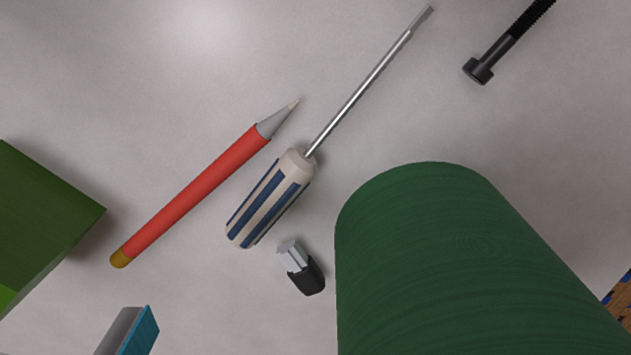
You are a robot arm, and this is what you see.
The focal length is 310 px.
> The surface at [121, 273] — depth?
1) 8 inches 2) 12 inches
1
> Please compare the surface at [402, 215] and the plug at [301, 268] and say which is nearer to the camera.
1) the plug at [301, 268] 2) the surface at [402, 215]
2
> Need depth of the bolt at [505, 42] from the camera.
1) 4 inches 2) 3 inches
1
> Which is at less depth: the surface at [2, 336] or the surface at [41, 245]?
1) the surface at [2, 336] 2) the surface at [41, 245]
2
